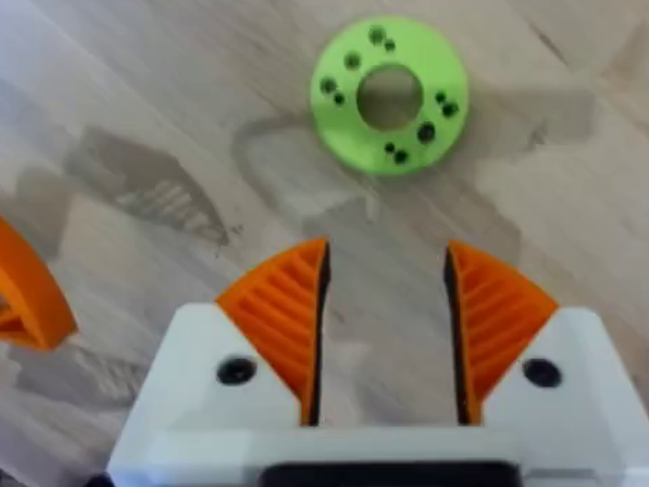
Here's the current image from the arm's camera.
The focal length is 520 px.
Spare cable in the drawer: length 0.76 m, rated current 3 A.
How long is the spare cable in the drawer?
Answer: 0.76 m
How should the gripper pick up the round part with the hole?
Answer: Center the open jaws around its outer edge, then close them gently until it's held.
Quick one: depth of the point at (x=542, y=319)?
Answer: 155 mm.
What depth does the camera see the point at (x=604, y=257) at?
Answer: 318 mm.
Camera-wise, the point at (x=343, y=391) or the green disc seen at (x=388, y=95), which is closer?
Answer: The green disc seen at (x=388, y=95).
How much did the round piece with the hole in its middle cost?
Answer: The photo can't tell.
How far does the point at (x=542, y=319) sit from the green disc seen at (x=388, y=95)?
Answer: 185 mm.
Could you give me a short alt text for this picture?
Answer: Orange-fingered gripper facing a green ring-shaped part
